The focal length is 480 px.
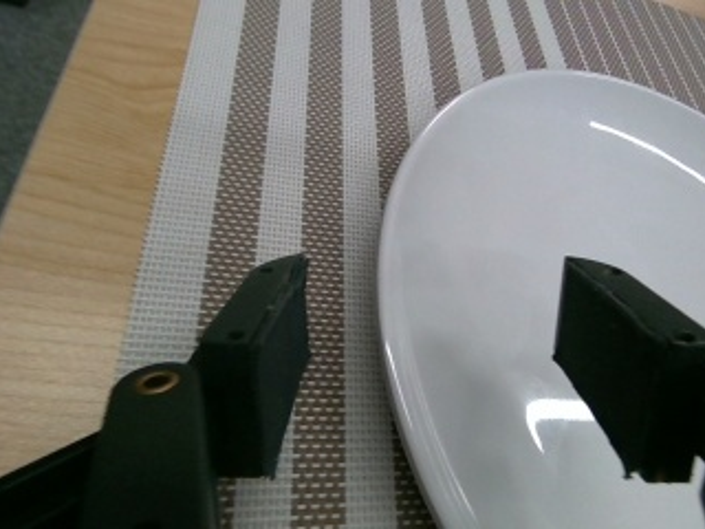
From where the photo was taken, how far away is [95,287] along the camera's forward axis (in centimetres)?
11.0

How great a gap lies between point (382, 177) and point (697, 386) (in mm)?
102

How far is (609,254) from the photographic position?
152mm

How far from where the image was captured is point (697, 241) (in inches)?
6.52

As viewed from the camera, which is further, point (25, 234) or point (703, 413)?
point (25, 234)

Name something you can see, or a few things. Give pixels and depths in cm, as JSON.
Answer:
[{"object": "plate", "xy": [554, 190], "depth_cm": 15.6}]

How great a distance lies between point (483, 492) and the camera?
0.092m

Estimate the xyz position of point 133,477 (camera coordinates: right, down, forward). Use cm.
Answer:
(-2.2, 2.1, 5.0)

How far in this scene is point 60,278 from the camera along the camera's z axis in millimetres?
109

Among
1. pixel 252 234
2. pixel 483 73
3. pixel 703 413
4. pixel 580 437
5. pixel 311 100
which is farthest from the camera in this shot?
pixel 483 73

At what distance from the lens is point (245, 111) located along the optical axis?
0.473 ft

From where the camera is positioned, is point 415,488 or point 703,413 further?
point 415,488

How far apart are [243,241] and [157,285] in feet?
0.075

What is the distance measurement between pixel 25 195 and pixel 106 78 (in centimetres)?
4.2

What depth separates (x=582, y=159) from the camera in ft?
0.543

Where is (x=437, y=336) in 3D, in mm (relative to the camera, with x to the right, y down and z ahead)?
(21, 18, 118)

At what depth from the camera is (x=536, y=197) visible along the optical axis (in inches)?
5.97

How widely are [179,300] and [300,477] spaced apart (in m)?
0.048
